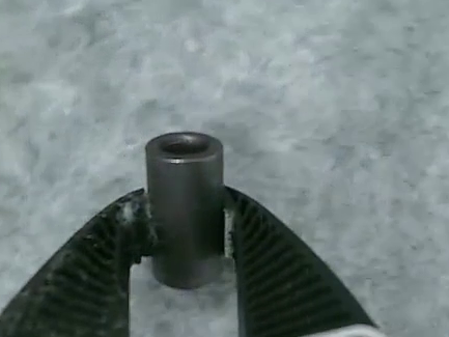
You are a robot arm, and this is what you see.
Looking at the sleeve, how wide is it? Answer: 1.8 cm
How long is the sleeve in actual size? Answer: 3.9 cm
Tell me the distance between the camera and the sleeve. Answer: 10.9 cm
